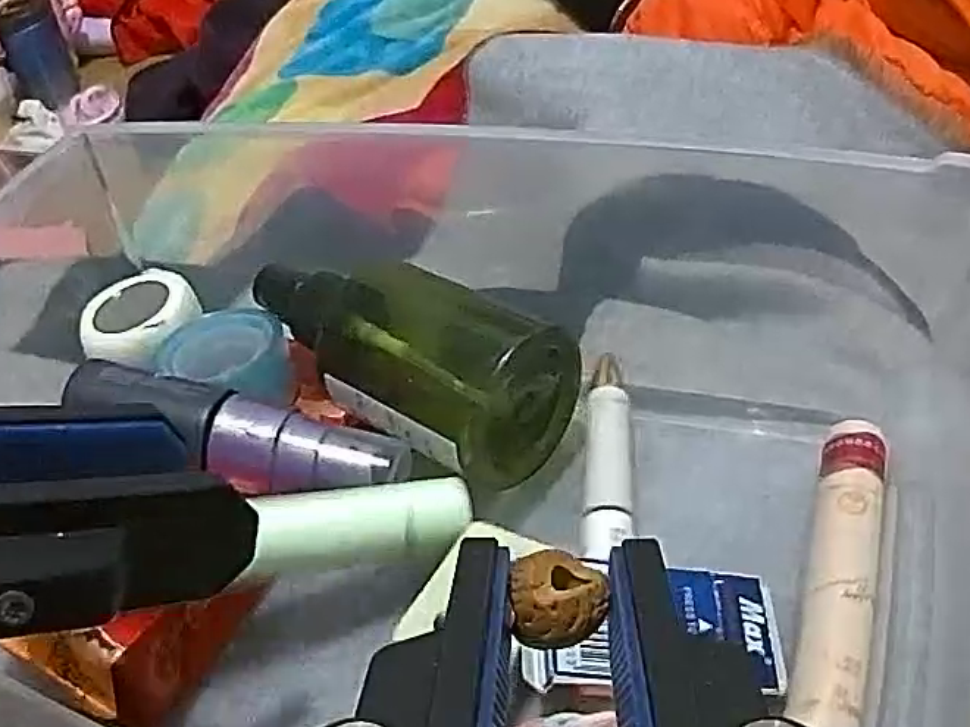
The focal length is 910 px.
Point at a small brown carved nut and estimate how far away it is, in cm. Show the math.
Location: (559, 601)
Endpoints: (558, 550), (558, 648)
Size in pixels = 648 - 550 = 98 px
Physical size ≈ 1.3 cm
Distance from the camera = focal length * physical size / size in pixels = 910 * 1.3 / 98 = 12.1 cm
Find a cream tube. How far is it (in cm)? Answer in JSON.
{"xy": [853, 475], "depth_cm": 19.1}
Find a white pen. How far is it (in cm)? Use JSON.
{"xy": [607, 501], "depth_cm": 19.7}
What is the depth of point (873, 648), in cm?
16.5
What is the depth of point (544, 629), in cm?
11.6
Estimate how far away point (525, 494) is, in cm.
21.5
